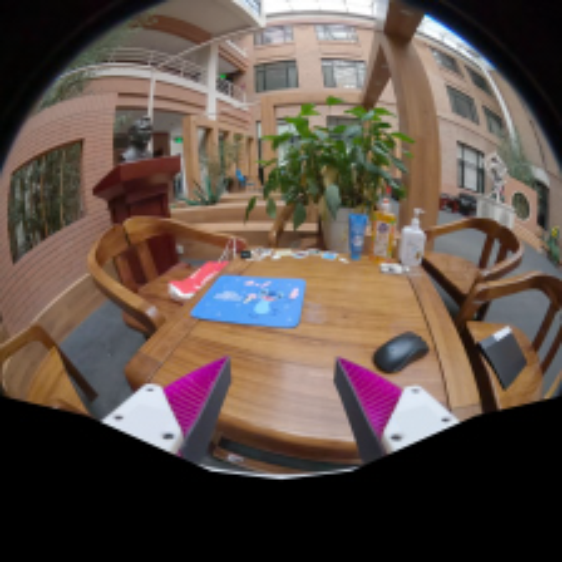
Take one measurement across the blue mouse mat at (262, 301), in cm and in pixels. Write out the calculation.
Actual size ≈ 25.9 cm
Edge pixels: (202, 298), (303, 304)
Apparent size = sqrt((303 - 202)^2 + (304 - 298)^2) = 101 px
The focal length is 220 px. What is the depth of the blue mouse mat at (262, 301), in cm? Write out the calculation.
Depth = focal length * actual size / apparent size = 220 * 25.9 / 101 = 56.4 cm
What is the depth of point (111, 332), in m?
1.234
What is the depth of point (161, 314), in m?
0.552
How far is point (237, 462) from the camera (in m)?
0.524
